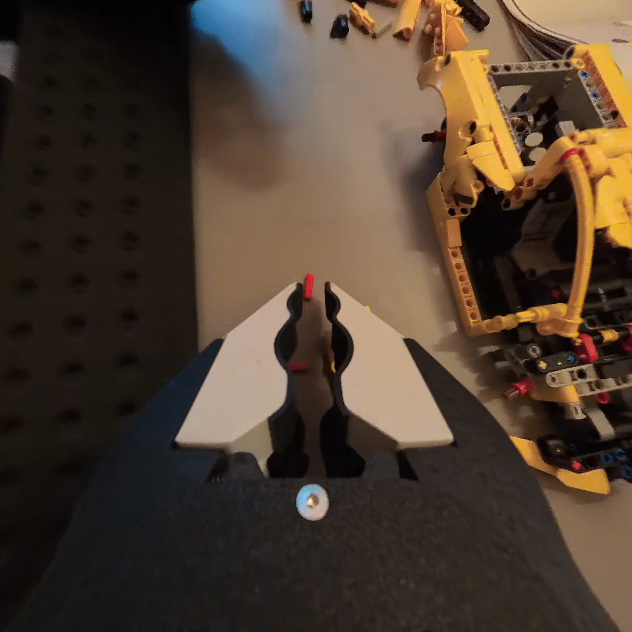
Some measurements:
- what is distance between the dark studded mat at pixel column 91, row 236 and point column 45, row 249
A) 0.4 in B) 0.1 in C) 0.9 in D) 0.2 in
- C) 0.9 in
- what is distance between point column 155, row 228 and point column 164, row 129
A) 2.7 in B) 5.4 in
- A) 2.7 in
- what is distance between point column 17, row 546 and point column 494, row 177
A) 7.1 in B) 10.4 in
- B) 10.4 in
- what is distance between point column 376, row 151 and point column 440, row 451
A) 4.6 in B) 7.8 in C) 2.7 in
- B) 7.8 in
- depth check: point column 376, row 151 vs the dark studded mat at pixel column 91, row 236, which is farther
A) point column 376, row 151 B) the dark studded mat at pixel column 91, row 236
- A) point column 376, row 151
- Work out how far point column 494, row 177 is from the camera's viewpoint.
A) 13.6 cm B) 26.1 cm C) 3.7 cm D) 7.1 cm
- A) 13.6 cm
